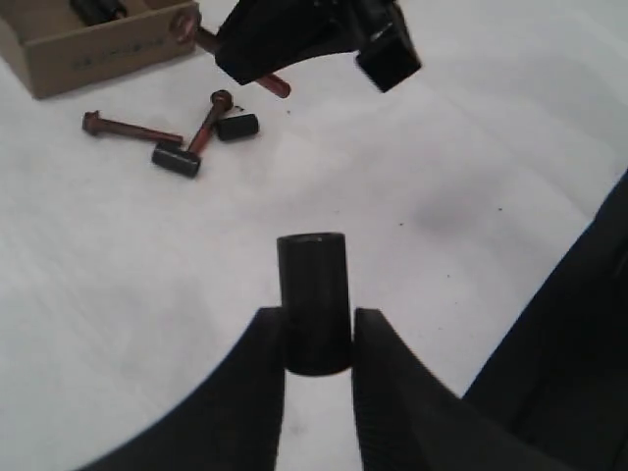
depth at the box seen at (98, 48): 15.9 in.
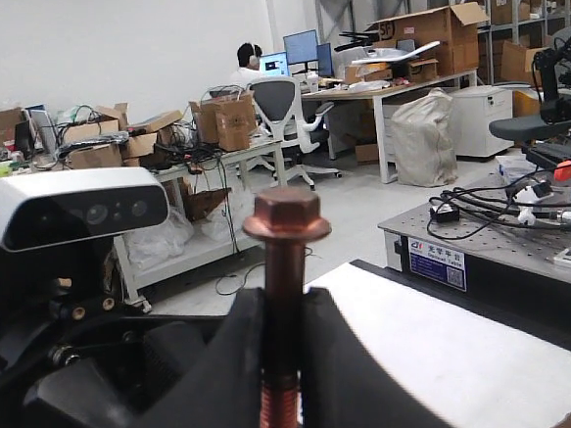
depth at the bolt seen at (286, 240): 3.9 in.
